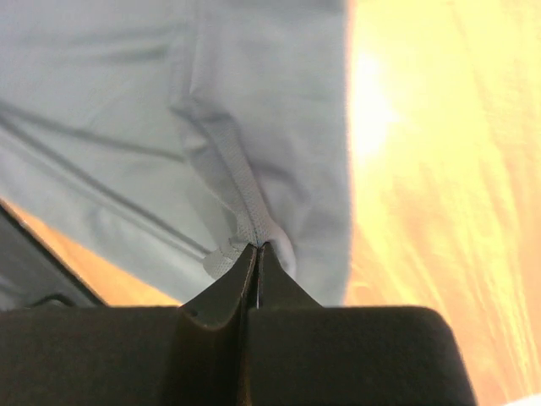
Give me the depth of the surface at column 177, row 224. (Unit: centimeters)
23.6
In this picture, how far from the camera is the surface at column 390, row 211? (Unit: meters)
0.243
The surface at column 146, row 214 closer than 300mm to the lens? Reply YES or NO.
YES
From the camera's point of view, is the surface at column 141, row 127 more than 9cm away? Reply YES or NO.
YES
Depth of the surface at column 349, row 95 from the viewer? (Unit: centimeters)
20.3
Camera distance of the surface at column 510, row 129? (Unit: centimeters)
21.9
